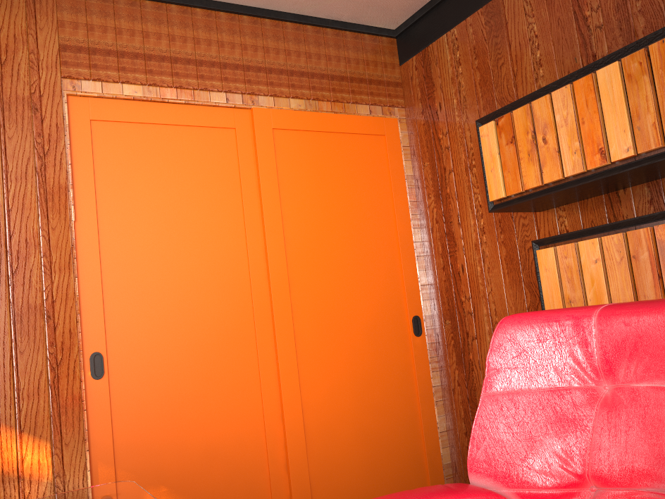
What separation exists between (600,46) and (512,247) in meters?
0.91

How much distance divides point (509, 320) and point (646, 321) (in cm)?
26

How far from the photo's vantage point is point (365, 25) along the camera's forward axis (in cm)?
343

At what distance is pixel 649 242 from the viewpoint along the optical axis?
1.93 m

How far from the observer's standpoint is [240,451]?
2788 mm

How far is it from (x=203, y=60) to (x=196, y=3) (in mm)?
269

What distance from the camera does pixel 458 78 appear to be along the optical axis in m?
3.11

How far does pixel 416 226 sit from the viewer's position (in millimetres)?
3420

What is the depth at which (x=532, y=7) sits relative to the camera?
2.69 metres

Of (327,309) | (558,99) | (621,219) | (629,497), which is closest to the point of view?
(629,497)

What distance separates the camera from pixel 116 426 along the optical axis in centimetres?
256

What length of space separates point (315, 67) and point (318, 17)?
0.89ft

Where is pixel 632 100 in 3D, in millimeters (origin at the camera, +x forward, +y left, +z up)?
(1957, -936, 465)

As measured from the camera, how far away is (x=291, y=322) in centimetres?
297

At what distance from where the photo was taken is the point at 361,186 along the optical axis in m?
3.30

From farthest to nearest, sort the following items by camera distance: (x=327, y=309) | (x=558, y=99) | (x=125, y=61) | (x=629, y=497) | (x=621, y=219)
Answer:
(x=327, y=309)
(x=125, y=61)
(x=621, y=219)
(x=558, y=99)
(x=629, y=497)

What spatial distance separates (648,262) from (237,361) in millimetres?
1747

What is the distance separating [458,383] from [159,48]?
7.15 feet

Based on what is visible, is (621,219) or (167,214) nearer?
(621,219)

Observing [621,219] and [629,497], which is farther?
[621,219]

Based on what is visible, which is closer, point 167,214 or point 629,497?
point 629,497

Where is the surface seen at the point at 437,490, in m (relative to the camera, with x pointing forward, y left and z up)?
(1.15, -0.19, -0.44)

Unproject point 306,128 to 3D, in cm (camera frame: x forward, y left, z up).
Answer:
(318, 13, 61)
